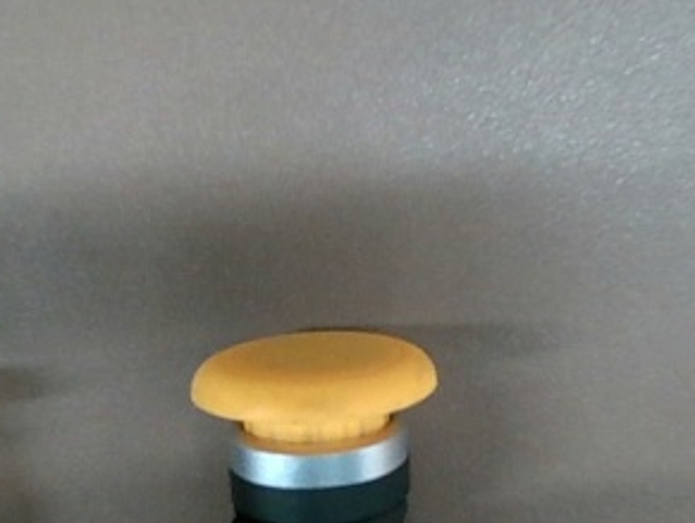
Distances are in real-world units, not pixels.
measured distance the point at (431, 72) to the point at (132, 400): 3.2 inches
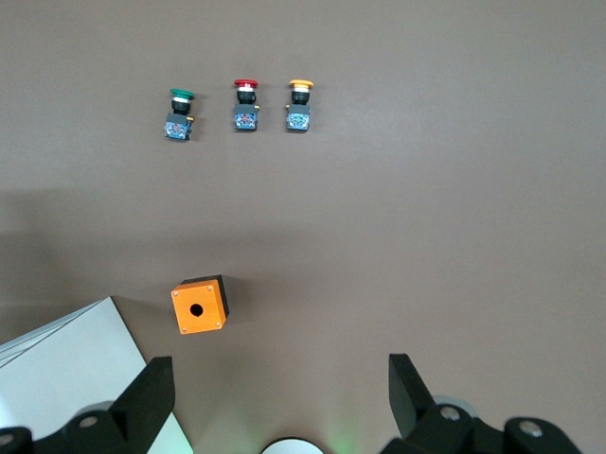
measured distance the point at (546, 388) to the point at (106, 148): 36.2 inches
